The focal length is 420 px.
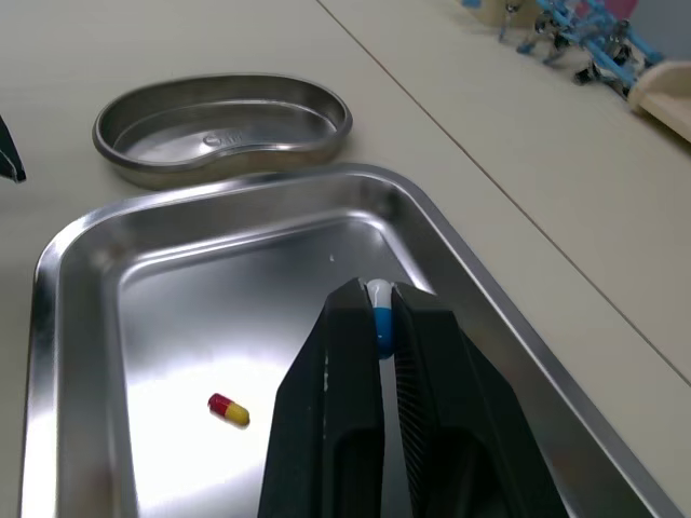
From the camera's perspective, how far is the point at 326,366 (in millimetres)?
67

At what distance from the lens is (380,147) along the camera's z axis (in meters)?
0.326

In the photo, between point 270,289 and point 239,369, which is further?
point 270,289

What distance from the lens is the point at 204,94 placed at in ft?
1.124

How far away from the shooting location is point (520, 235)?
278 millimetres

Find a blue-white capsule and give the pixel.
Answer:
(380, 321)

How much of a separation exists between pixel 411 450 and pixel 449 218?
227mm

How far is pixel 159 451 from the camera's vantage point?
173 millimetres

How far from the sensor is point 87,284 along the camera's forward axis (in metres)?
0.214

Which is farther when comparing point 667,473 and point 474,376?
point 667,473

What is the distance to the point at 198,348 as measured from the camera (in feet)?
0.672

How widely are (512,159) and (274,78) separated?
0.673 ft

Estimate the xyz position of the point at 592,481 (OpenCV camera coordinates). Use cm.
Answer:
(10.2, 8.9, 17.0)

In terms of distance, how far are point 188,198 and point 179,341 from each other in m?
0.084

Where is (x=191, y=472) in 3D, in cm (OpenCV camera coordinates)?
(-6.1, 8.4, 16.9)

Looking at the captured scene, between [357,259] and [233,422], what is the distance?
0.114 metres

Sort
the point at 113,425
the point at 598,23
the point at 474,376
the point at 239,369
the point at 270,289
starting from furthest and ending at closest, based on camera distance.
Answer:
the point at 598,23 > the point at 270,289 > the point at 239,369 > the point at 113,425 > the point at 474,376

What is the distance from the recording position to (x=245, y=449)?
17.7cm
